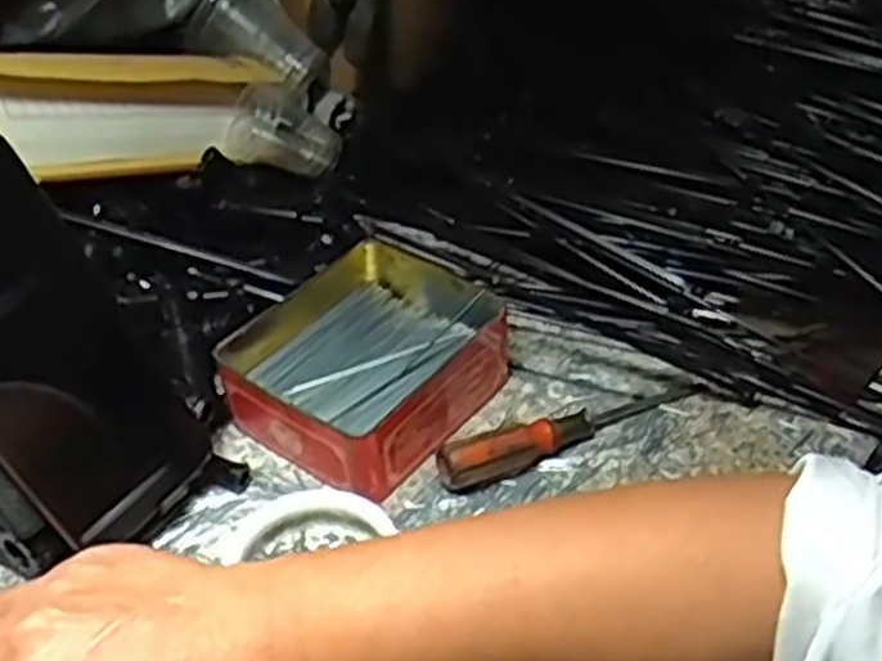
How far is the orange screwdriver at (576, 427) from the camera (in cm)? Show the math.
Opposite edges: (438, 473), (701, 387)
Actual size across the line of sight ≈ 13.9 cm
Size in pixels = √((701 − 438)² + (473 − 387)²) = 277 px
Focal length ≈ 990 px
Depth = focal length × actual size / size in pixels = 990 × 13.9 / 277 = 49.7 cm
